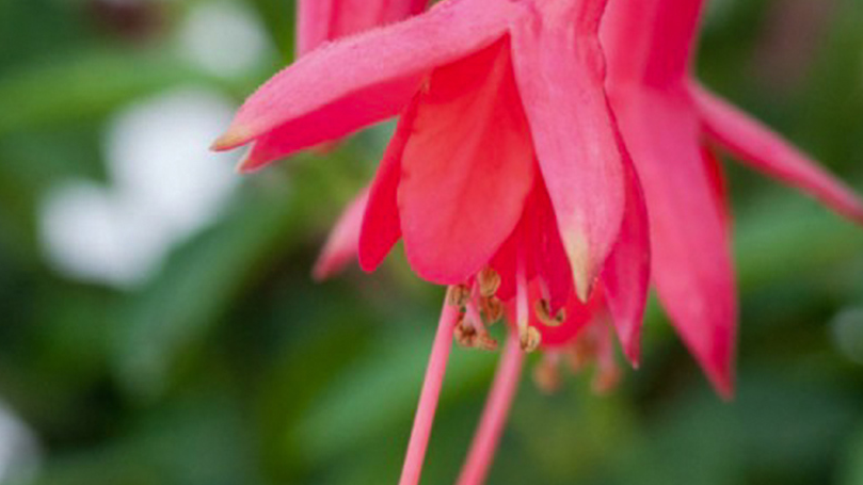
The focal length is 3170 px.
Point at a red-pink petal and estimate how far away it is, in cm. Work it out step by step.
Pixel: (684, 227)
Edge pixels: (650, 91), (725, 393)
Span in pixels = √((725 - 650)² + (393 - 91)²) = 311 px
Real span ≈ 2.0 cm
Depth = focal length · real span / span in pixels = 3170 · 2.0 / 311 = 20.4 cm
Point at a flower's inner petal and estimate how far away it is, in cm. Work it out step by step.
Pixel: (465, 167)
Edge pixels: (444, 280), (488, 48)
Span in pixels = √((488 - 444)² + (280 - 48)²) = 236 px
Real span ≈ 1.4 cm
Depth = focal length · real span / span in pixels = 3170 · 1.4 / 236 = 18.8 cm
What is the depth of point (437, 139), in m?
0.182
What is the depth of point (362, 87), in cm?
17.7
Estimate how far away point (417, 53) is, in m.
0.181
